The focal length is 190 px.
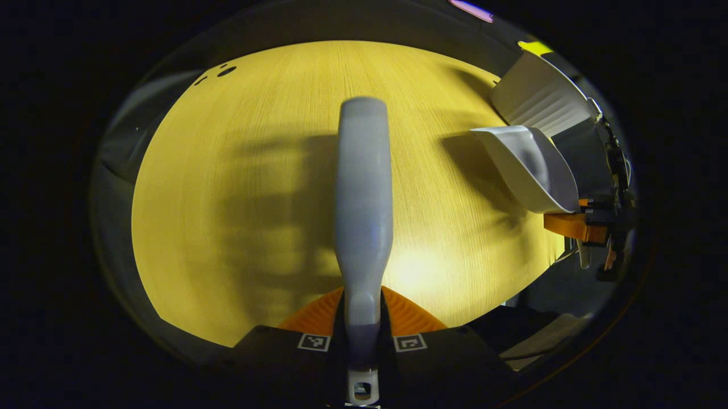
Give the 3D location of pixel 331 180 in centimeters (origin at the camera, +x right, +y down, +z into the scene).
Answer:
(-3.5, -3.0, 17.2)

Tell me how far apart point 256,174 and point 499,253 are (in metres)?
0.305

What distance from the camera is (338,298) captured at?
0.372 feet

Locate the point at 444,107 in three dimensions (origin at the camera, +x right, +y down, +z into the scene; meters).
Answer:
(0.114, -0.171, 0.220)

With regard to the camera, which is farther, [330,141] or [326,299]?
[330,141]

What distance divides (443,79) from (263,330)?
439mm

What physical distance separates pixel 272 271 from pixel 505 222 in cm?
27.9

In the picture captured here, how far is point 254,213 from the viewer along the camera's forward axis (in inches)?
6.16

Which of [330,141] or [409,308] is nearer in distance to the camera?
[409,308]

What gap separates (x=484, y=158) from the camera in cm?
20.5

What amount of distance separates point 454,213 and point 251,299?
240 mm

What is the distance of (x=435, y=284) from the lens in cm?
16.9

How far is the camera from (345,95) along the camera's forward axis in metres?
0.202

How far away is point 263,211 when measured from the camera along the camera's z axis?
15.8cm

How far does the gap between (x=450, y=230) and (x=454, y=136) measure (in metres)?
0.139

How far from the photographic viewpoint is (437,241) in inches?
6.96

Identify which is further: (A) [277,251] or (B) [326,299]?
(A) [277,251]

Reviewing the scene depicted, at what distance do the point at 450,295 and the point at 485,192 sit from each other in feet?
0.474

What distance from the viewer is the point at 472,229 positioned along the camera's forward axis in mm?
185

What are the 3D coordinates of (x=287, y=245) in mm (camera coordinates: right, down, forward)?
(-74, 39, 155)

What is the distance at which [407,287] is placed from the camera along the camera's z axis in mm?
164
